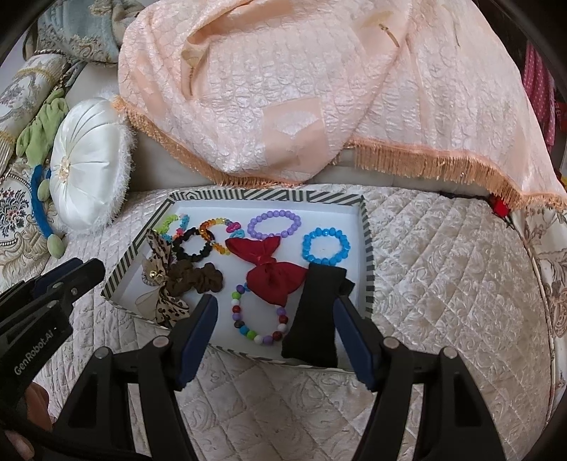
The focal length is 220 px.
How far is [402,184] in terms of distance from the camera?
0.333 metres

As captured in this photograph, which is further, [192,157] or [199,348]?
[192,157]

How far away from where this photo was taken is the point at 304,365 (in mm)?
150

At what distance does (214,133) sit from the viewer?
1.082ft

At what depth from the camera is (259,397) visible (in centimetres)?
16.3

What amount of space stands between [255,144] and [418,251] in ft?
0.945

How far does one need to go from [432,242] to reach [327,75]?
0.944 feet

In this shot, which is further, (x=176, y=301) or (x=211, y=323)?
(x=176, y=301)

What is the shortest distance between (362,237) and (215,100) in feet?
1.127

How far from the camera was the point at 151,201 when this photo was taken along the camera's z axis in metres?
0.459

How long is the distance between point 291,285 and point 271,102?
0.280 m

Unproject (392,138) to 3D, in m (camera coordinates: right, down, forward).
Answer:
(0.180, -0.158, 0.268)

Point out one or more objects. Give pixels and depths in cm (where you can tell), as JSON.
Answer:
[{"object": "black cloth", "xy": [315, 311], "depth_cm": 18.5}, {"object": "beaded bracelet", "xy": [258, 315]}]

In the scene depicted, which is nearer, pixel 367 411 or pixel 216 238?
pixel 367 411

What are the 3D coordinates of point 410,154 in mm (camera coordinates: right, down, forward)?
(216, -139, 274)

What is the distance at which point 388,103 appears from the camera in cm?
23.7

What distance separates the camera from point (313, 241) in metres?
0.279

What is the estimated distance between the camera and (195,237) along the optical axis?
318 mm
